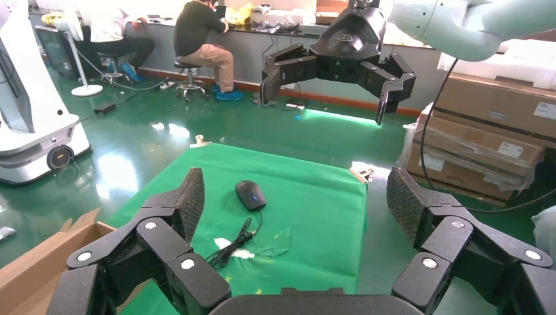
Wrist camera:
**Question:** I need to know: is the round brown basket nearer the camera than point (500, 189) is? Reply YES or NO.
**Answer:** Round brown basket not found

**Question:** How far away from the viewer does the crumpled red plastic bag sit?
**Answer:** Not found

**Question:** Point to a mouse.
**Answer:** (251, 194)

